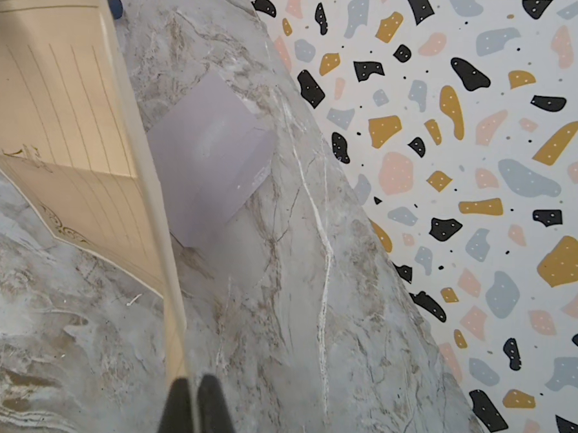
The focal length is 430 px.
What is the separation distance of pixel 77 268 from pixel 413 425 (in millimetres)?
456

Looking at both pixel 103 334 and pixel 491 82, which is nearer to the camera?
pixel 103 334

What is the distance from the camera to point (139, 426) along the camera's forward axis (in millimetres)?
375

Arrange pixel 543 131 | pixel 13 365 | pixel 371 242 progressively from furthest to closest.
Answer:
pixel 371 242, pixel 543 131, pixel 13 365

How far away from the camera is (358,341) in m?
0.597

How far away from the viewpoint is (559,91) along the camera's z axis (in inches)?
21.36

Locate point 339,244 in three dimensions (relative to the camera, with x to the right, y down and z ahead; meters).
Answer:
(0.061, 0.031, 0.630)

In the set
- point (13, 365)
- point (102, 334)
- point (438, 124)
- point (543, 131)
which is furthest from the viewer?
point (438, 124)

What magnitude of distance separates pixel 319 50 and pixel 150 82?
0.296 meters

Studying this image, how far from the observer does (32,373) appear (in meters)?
0.324

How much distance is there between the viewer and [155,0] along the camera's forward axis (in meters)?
0.532

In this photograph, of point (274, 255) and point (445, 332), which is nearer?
point (274, 255)

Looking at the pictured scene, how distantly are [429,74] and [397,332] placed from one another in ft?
1.067

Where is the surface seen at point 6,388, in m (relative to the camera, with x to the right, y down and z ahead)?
(-0.212, 0.122, 0.310)

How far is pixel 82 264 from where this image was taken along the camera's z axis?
37.3 cm

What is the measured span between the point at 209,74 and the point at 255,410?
37.3 cm

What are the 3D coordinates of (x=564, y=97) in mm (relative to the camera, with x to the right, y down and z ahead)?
(294, -128, 543)

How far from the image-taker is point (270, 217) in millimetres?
556

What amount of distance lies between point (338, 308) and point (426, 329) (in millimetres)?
179

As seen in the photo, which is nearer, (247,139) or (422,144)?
(247,139)

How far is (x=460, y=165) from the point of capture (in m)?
0.629

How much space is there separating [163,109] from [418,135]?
0.356 meters

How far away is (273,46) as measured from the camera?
0.679 meters
